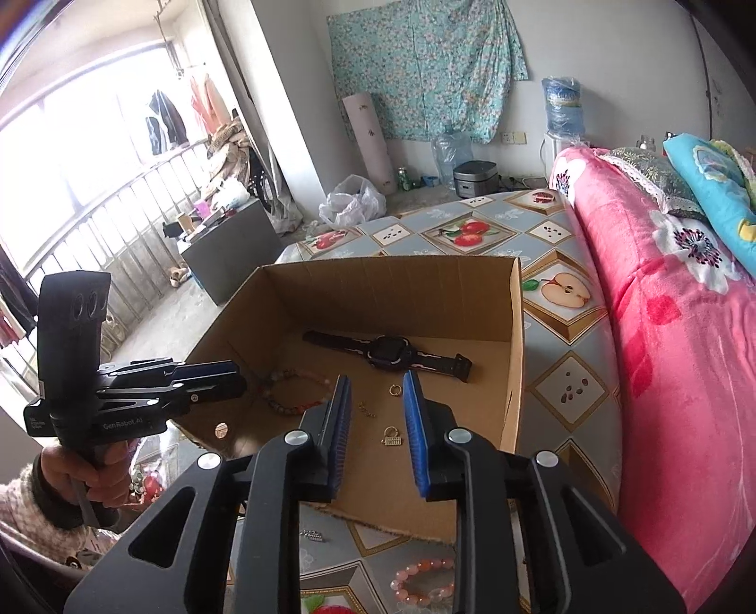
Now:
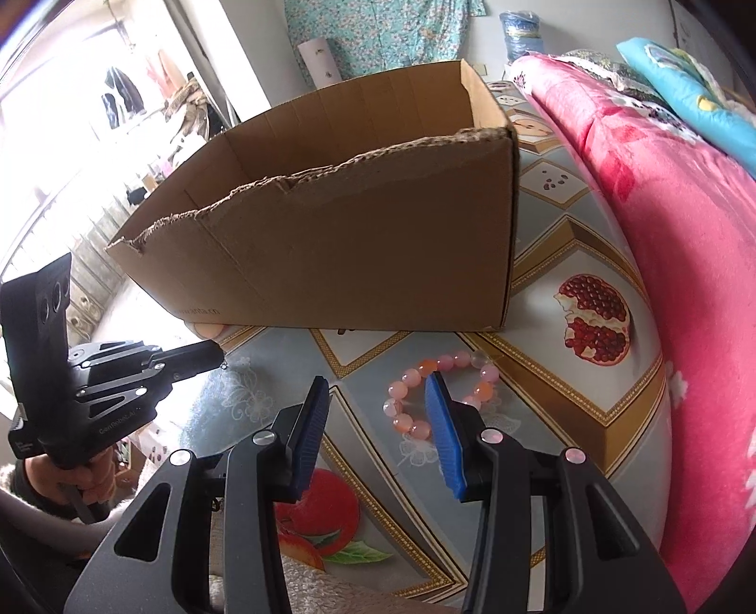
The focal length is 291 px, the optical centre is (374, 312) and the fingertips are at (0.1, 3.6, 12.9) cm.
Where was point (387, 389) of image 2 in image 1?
[395, 573]
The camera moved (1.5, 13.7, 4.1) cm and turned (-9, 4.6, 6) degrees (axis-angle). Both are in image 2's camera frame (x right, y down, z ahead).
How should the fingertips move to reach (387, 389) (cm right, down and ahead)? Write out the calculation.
Same point in image 1: (395, 573)
Lens distortion: too large to triangulate
Depth ≈ 15.5 cm
Right of the camera = (x - centre x) * depth / focal length = (387 - 374) * 15.5 / 291 = 0.7 cm
Down from the camera = (y - centre y) * depth / focal length = (389 - 312) * 15.5 / 291 = 4.1 cm
Offset = (right, down, depth) - fingertips = (0.7, 4.1, 15.5) - (0.1, 3.6, 12.9) = (0.6, 0.5, 2.6) cm
Between the fingers? no
